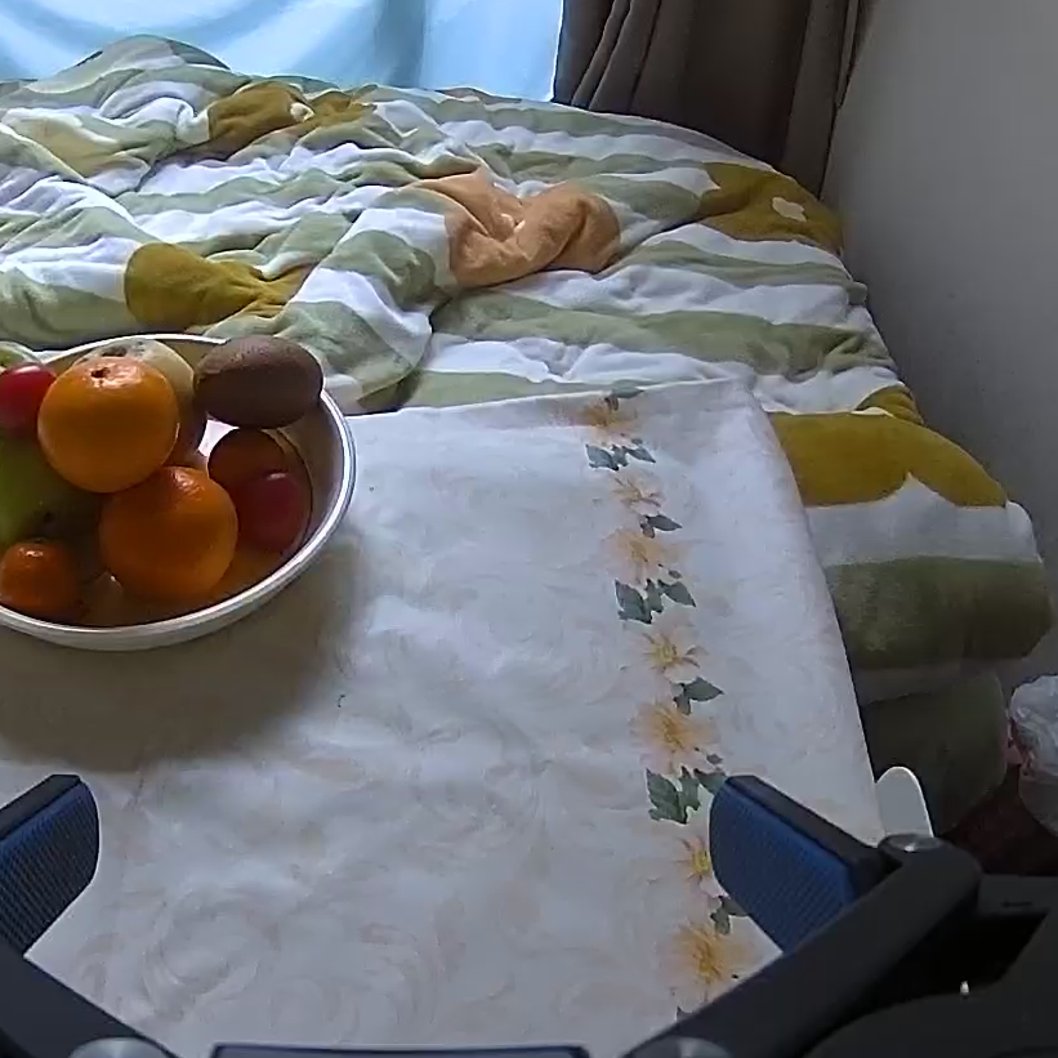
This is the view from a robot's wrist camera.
Estimate the camera's range to the top orange at pixel (107, 419). In millimetres, please. Reply in plain English.

The camera is 343 millimeters from the top orange at pixel (107, 419).

To pick up the top orange at pixel (107, 419), how wide is it across? In millimetres, please. Reply in plain English.

roughly 54 millimeters

What is the distance between the bowl at pixel (321, 437) and the top orange at pixel (107, 419), measured point to point? In millimetres, please. Reply in plain English.

They're about 110 millimeters apart.

